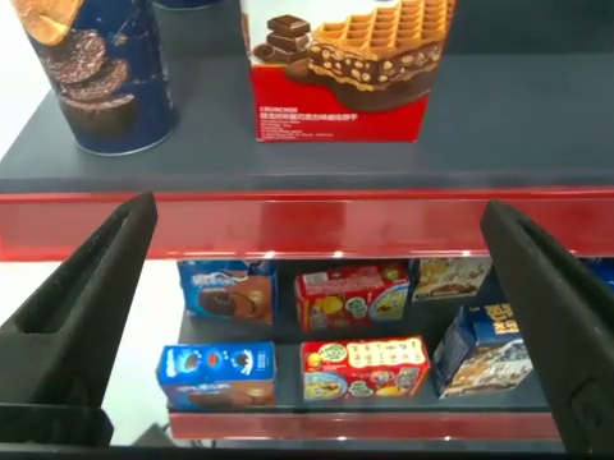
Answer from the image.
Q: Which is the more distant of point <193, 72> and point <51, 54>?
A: point <193, 72>
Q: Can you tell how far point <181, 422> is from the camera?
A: roughly 0.546 m
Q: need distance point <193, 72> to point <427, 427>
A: roughly 0.519 m
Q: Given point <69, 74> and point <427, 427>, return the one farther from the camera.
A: point <427, 427>
